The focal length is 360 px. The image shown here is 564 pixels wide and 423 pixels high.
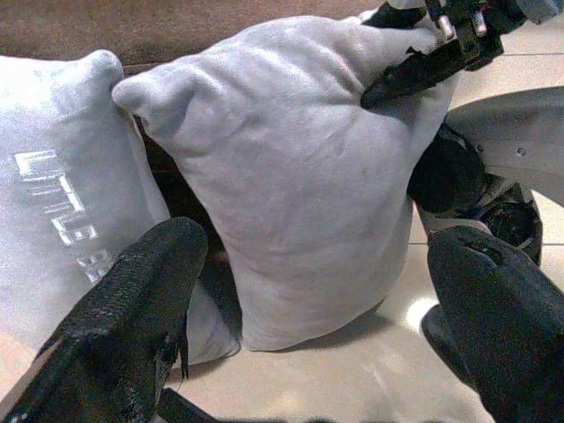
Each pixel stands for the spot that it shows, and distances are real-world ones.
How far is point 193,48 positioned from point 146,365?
0.953ft

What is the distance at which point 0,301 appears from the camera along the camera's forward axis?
30.3 centimetres

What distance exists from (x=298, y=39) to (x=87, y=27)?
176 millimetres

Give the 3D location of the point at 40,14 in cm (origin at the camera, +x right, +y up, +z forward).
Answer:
(-19.7, 15.9, 28.8)

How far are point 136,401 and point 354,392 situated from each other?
1.687 ft

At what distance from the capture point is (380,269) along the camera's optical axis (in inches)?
14.84

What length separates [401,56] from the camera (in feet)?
0.801

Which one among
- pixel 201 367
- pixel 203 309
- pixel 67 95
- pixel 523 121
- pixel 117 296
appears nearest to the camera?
pixel 117 296

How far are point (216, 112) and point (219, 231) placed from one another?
133 millimetres

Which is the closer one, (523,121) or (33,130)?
(33,130)

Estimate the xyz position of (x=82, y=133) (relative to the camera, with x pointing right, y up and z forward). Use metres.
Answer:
(-0.129, 0.050, 0.228)

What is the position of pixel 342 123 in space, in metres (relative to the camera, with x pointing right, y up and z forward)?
(0.040, 0.062, 0.256)

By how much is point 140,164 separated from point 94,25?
12.2 centimetres

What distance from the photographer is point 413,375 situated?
1.712ft

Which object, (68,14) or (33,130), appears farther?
(68,14)

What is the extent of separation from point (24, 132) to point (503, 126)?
1.114 feet

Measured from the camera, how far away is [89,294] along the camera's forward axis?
0.065 m

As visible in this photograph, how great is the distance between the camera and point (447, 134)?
0.320 metres

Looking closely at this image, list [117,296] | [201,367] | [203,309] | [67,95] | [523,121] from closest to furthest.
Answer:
[117,296]
[67,95]
[523,121]
[203,309]
[201,367]

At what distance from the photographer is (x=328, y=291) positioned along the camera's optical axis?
374 mm

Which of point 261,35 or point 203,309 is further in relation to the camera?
point 203,309

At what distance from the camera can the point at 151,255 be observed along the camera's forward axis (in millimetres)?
74

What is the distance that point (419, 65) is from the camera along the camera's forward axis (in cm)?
23.9
